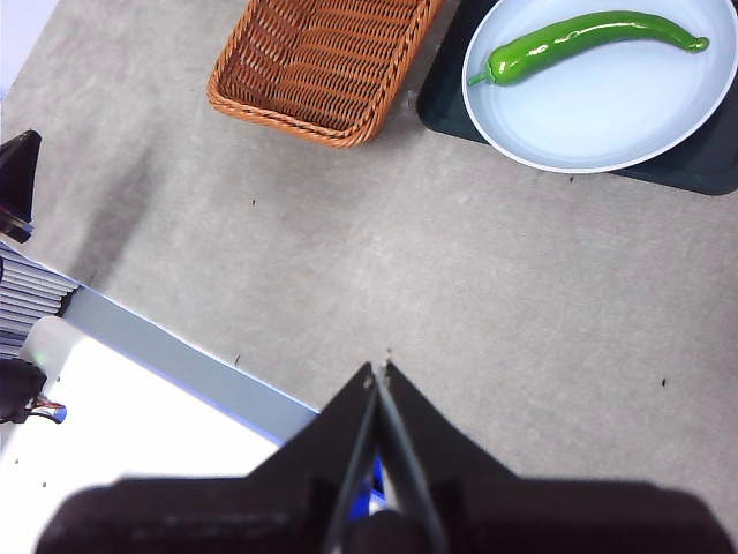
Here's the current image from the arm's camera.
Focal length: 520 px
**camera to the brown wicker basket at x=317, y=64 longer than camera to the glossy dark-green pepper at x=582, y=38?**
yes

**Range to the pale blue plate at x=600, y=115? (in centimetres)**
41.3 cm

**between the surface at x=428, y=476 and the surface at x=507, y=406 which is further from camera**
the surface at x=507, y=406

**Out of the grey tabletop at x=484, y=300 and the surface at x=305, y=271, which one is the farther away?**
the surface at x=305, y=271

